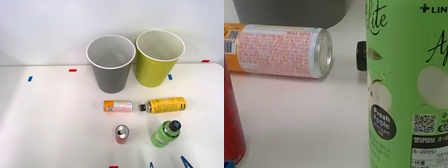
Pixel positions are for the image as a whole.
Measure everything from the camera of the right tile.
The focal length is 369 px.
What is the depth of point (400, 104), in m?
0.19
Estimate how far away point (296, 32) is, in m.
0.38
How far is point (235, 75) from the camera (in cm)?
40.2
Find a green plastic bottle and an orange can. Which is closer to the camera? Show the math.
Green plastic bottle: pixel (424, 107), depth ≈ 18.4 cm
Orange can: pixel (275, 49), depth ≈ 37.1 cm
Depths: 18.4 < 37.1
Closer to the camera: green plastic bottle
